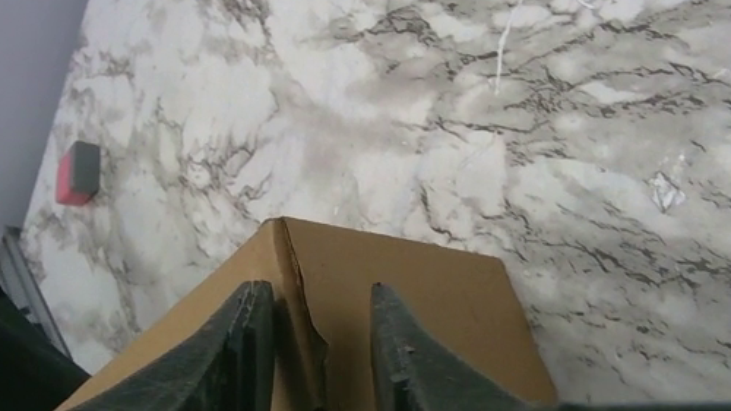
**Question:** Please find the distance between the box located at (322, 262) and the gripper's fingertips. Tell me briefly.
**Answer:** The gap is 1.0 centimeters.

